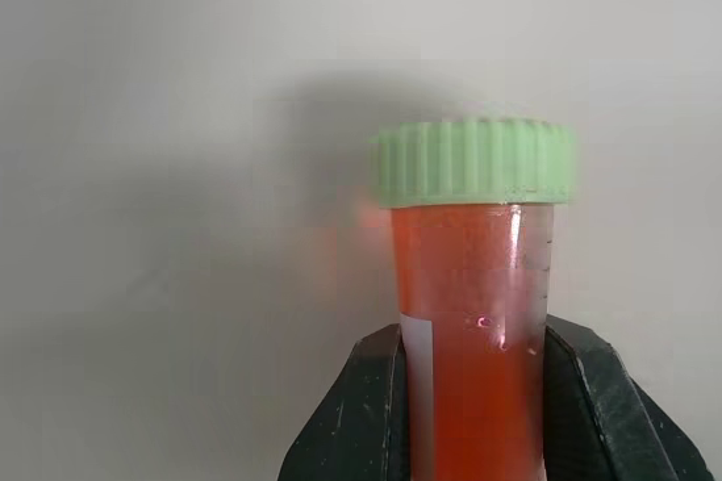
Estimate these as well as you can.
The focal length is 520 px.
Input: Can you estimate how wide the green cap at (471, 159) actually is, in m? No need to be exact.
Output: Maybe 0.01 metres.
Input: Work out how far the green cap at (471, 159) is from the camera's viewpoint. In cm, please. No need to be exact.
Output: Around 7 centimetres.
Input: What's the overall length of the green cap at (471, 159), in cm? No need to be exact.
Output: That's around 3 centimetres.
